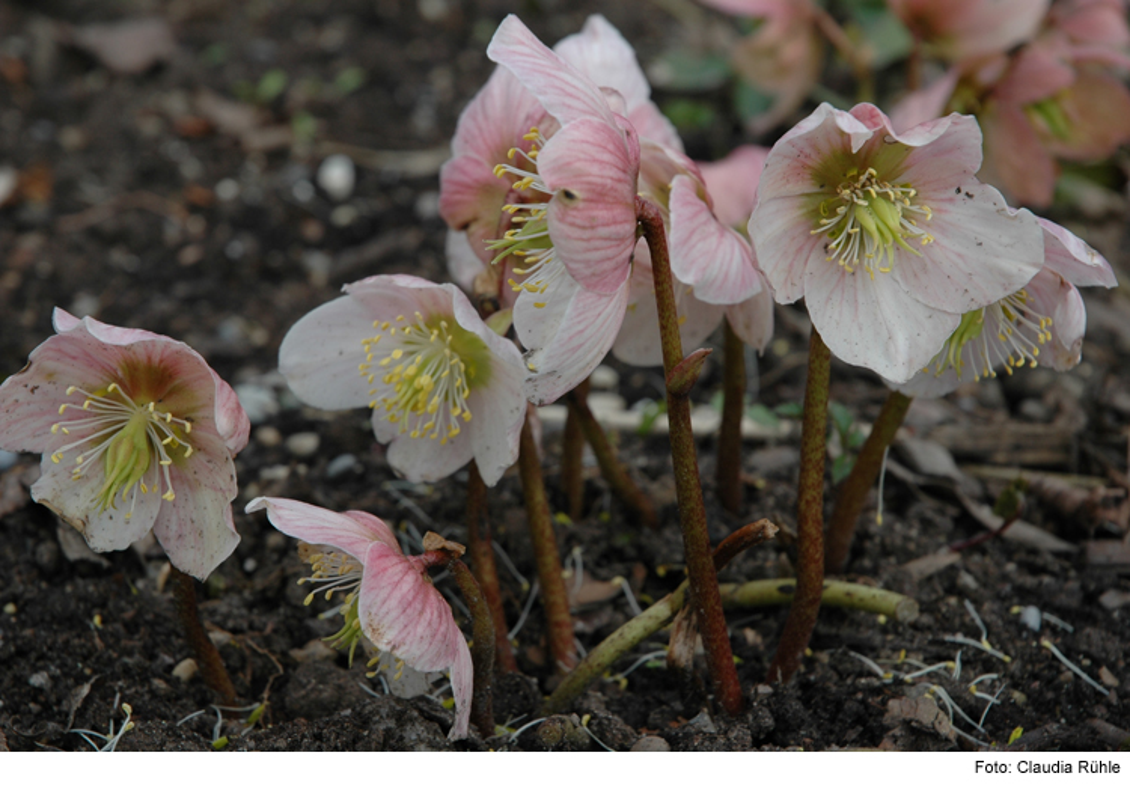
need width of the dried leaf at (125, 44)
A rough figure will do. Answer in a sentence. For the dried leaf at (125, 44), the width is 2cm.
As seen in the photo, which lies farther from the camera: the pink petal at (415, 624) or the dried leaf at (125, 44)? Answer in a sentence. Of the pink petal at (415, 624) and the dried leaf at (125, 44), the more remote from the camera is the dried leaf.
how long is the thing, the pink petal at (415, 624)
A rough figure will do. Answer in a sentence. The span of the pink petal at (415, 624) along its longest direction is 4cm.
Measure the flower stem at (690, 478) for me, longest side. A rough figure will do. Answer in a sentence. The span of the flower stem at (690, 478) along its longest direction is 10cm.
